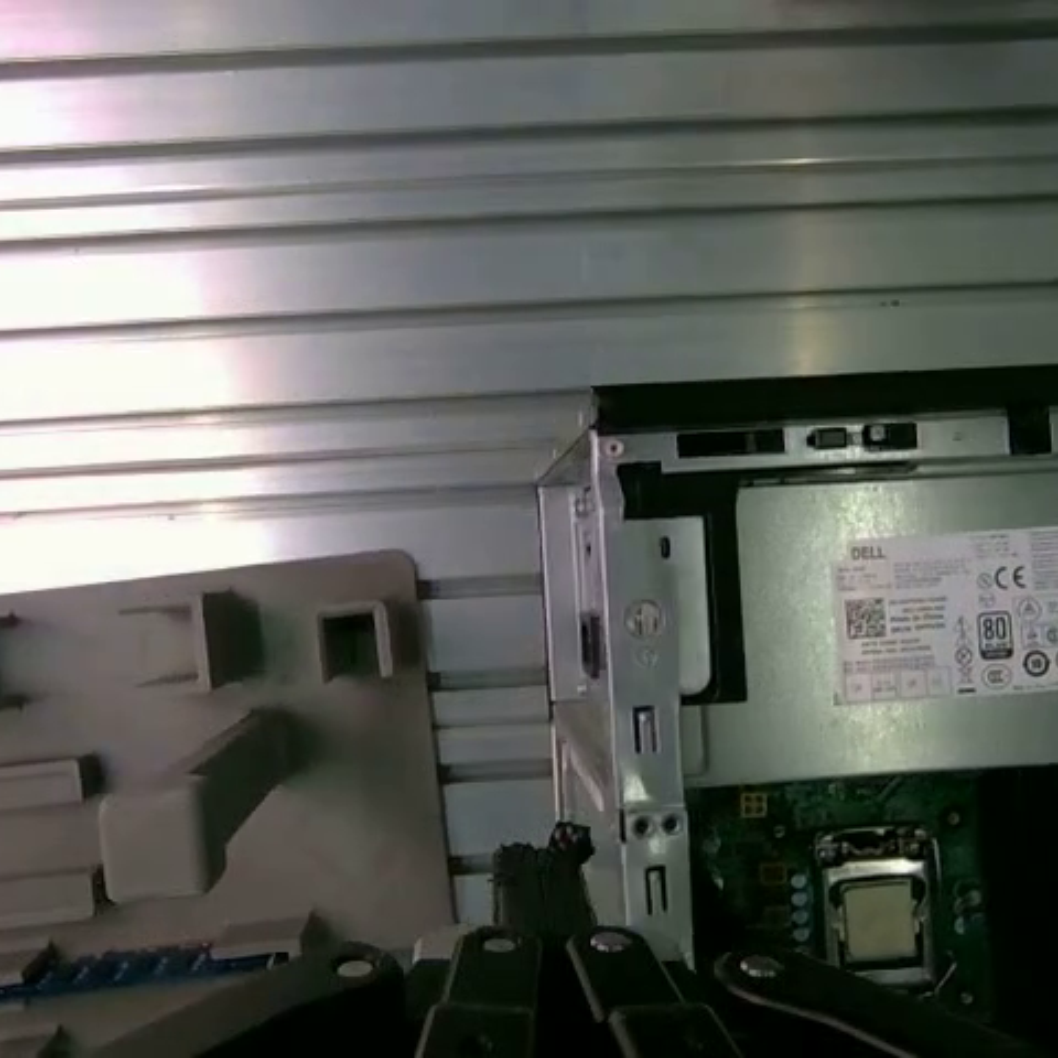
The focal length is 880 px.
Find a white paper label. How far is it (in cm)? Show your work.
Location: (1017, 611)
Edge pixels: (972, 534), (984, 695)
Size in pixels = √((984 - 972)² + (695 - 534)²) = 161 px
Actual size ≈ 4.2 cm
Depth = focal length · actual size / size in pixels = 880 · 4.2 / 161 = 23.0 cm
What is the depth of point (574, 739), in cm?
30.3
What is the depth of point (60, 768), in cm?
35.4
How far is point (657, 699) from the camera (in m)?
0.209
